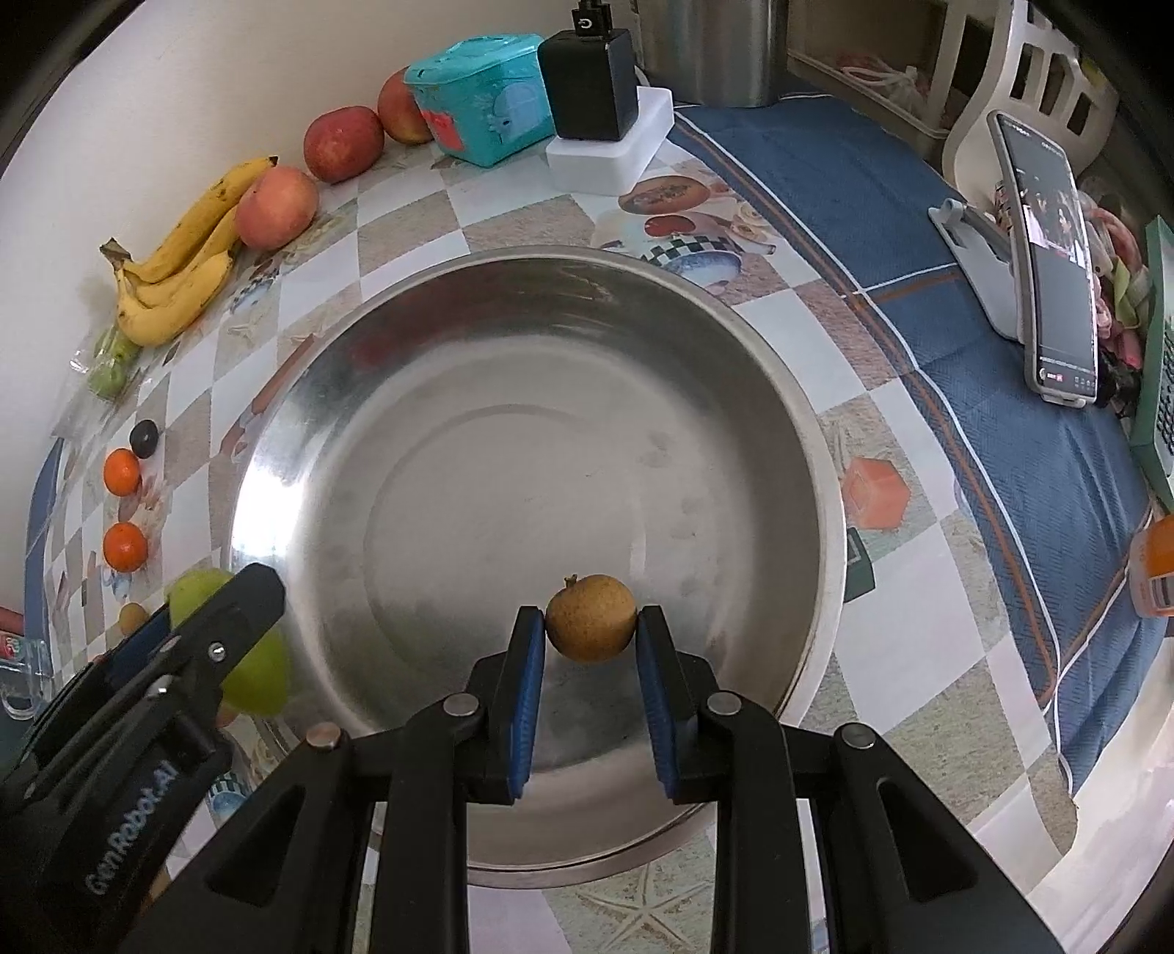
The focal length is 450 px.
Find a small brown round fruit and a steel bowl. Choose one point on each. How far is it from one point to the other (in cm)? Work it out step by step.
Small brown round fruit: pixel (593, 614), depth ≈ 11.4 cm
Steel bowl: pixel (515, 422), depth ≈ 17.9 cm
Gap across the image ≈ 6.9 cm
Depth gap = 17.9 - 11.4 = 6.5 cm
Straight-line distance = sqrt(gap across the image^2 + depth gap^2) = sqrt(6.9^2 + 6.5^2) = 9.5 cm
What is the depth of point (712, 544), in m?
0.153
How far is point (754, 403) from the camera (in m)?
0.142
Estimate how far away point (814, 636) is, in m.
0.111
